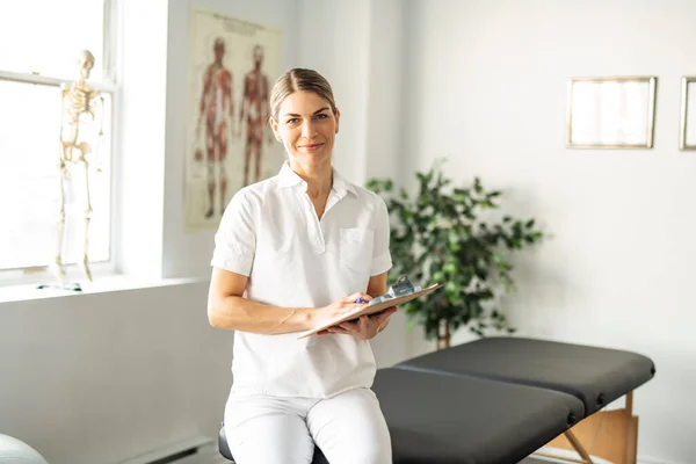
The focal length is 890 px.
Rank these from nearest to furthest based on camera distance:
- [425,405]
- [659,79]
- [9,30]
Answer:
[425,405], [9,30], [659,79]

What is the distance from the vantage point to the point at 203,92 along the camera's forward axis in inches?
143

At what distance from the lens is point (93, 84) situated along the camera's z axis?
3.42m

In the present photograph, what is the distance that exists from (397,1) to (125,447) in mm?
2440

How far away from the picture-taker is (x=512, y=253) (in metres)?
4.21

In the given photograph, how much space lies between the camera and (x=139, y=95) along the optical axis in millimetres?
3518

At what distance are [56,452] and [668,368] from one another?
8.27 feet

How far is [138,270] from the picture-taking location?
11.6 feet

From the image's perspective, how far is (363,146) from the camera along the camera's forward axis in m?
4.23

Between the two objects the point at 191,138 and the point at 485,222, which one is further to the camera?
the point at 485,222

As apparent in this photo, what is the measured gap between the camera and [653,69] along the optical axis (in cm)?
383

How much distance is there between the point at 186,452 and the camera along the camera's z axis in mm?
3527

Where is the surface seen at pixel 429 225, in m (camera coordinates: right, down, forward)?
(0.36, -0.03, 3.96)

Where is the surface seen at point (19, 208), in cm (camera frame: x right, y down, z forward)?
(-118, -9, 320)

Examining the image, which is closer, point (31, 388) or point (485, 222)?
point (31, 388)

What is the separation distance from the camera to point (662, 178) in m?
3.83

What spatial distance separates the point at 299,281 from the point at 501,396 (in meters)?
0.93

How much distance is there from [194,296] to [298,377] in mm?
1599

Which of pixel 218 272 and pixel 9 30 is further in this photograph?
pixel 9 30

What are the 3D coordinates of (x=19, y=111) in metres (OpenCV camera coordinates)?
(-1.17, -0.43, 3.18)

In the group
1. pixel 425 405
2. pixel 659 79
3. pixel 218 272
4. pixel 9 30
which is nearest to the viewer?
pixel 218 272

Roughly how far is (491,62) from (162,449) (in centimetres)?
229

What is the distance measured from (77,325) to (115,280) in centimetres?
43
